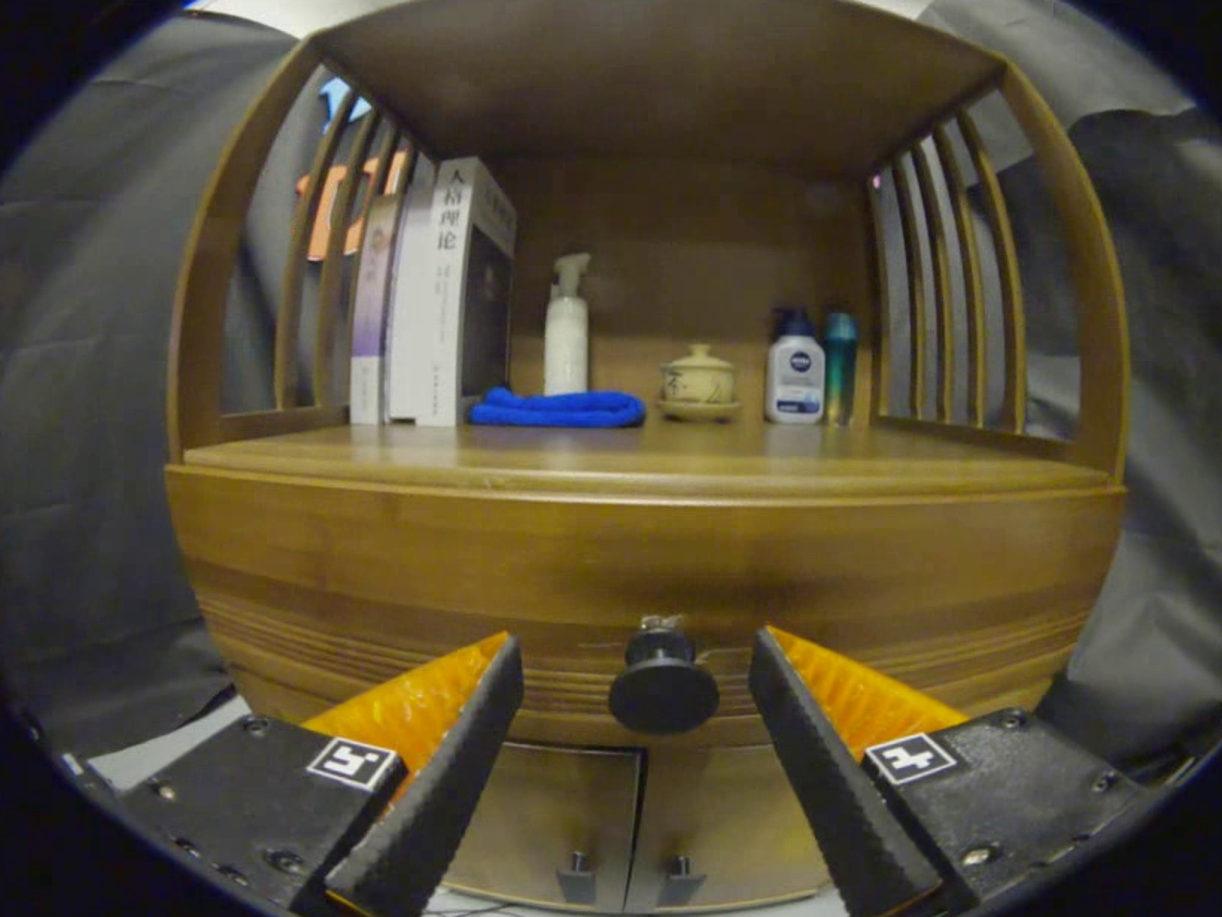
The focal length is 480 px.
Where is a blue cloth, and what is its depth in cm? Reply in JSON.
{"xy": [581, 409], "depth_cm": 37.3}
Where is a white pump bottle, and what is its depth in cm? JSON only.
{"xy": [568, 319], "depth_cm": 46.3}
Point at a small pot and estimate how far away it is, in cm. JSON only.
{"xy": [701, 379], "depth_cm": 43.6}
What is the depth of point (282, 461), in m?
0.183
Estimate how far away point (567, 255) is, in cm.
47.2
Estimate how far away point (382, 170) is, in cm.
33.6
